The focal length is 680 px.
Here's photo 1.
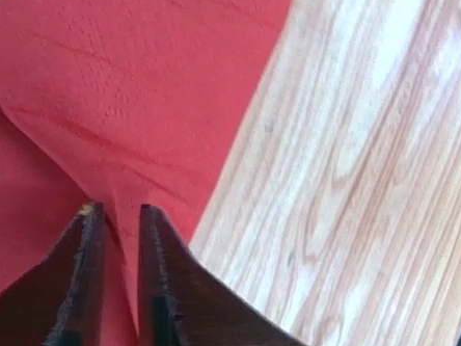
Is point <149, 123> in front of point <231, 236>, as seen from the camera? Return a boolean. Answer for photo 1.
true
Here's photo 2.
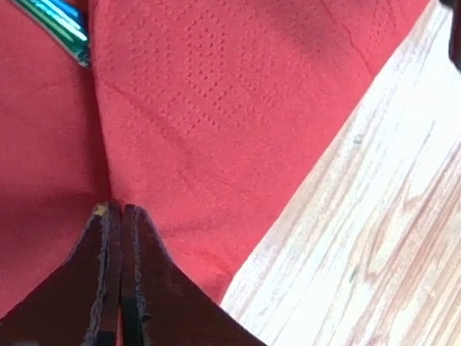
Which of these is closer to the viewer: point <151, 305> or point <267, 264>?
point <151, 305>
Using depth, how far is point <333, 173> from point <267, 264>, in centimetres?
3.0 cm
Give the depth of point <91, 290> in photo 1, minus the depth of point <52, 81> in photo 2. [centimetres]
-4.4 cm
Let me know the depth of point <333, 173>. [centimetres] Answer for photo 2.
18.9 cm
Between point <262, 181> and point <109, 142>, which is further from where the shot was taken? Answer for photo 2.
point <262, 181>
